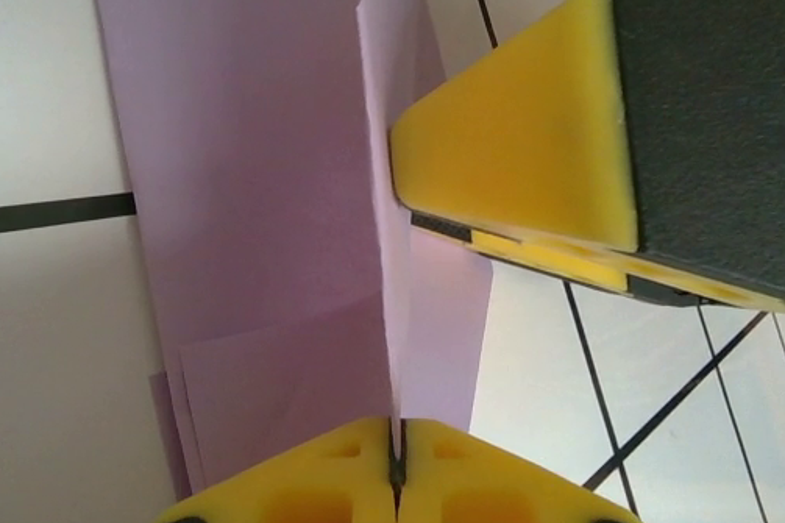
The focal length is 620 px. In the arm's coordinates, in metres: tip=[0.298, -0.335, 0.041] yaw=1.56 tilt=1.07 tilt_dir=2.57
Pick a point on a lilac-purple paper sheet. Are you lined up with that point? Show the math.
Lilac-purple paper sheet: at (269, 33)
Where the gripper would land if it went straight down: (280, 453)
Error right in the image: about -0.012 m
Error up in the image: about 0.088 m
Image right, in the arm's axes = (cos(yaw), sin(yaw)) = (cos(1.56), sin(1.56)) = (0.011, 1.000)
Image up, in the arm's axes = (-sin(yaw), cos(yaw)) = (-1.000, 0.011)
Move = error right * image right + error up * image up = -0.012 * (0.011, 1.000) + 0.088 * (-1.000, 0.011) = (-0.088, -0.011) m
New position = tip + move = (0.298, -0.335) + (-0.088, -0.011) = (0.210, -0.346) m
Length of the move = sqrt((-0.088)^2 + (-0.011)^2) = 0.089 m
Lined up (within 0.02 m)? 0.089 >= 0.02, so no
